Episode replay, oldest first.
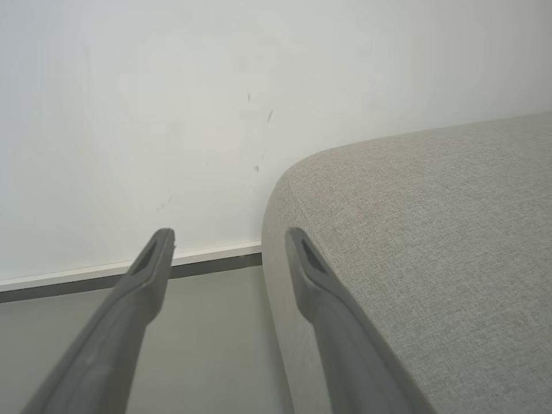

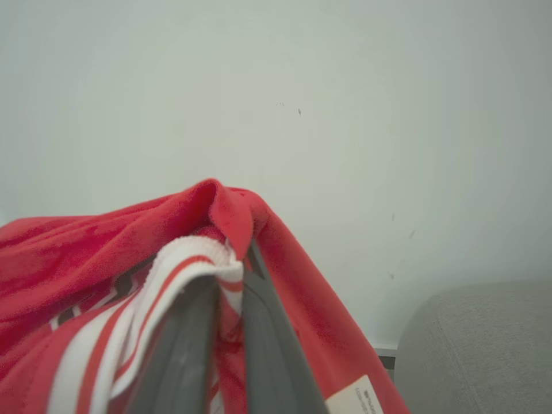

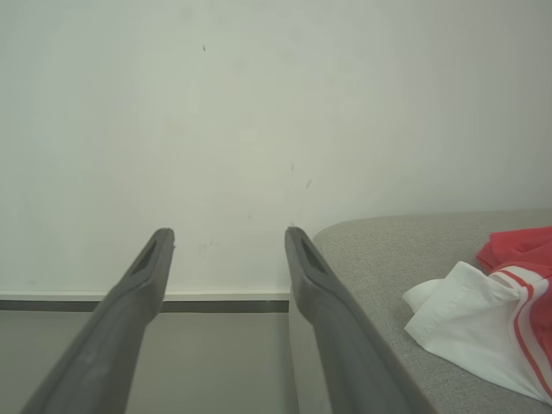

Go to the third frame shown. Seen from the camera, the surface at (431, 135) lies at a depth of 53.7 cm.
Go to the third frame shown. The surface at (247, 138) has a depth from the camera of 52.6 cm.
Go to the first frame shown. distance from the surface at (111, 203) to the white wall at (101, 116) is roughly 16.5 cm
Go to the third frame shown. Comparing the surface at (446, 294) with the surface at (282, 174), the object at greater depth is the surface at (282, 174).
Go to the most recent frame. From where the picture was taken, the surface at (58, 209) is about 56.6 cm away.
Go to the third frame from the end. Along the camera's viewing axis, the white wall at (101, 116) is 43.2 cm out.
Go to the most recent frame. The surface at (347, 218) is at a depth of 59.7 cm.
